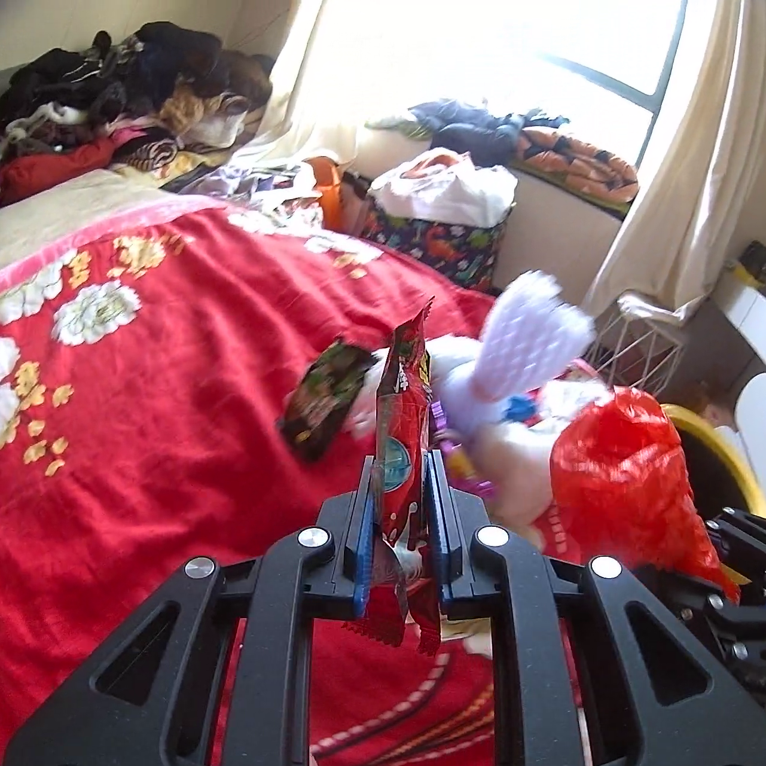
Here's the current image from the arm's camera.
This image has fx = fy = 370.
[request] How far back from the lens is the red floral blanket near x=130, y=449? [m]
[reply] around 0.191 m
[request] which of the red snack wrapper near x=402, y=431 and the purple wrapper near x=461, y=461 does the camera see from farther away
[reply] the purple wrapper
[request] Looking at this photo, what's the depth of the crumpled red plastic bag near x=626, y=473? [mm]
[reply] around 98 mm
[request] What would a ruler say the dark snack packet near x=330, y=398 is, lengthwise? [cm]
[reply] around 7.4 cm
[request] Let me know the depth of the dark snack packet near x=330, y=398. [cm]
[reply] around 21.5 cm
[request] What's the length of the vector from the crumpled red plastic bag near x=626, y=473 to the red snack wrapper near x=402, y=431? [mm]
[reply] around 73 mm
